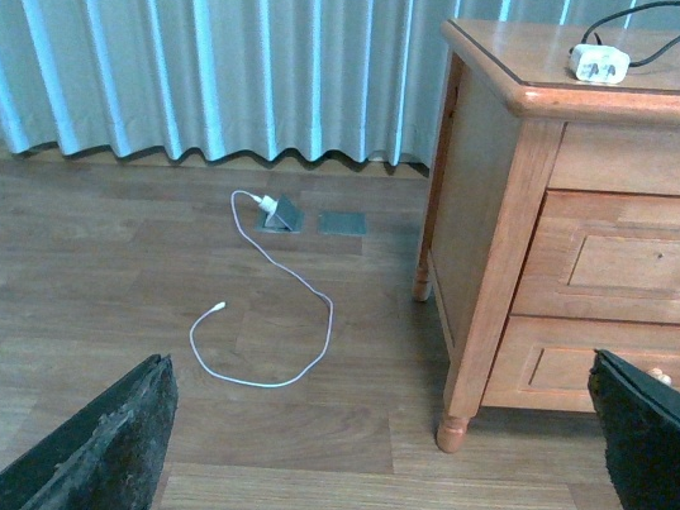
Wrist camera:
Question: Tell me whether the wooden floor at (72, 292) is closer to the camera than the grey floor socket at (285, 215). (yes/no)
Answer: yes

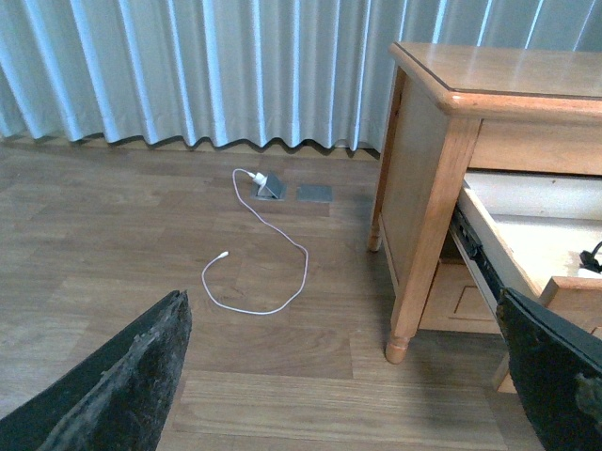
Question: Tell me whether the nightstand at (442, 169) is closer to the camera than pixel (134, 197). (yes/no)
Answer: yes

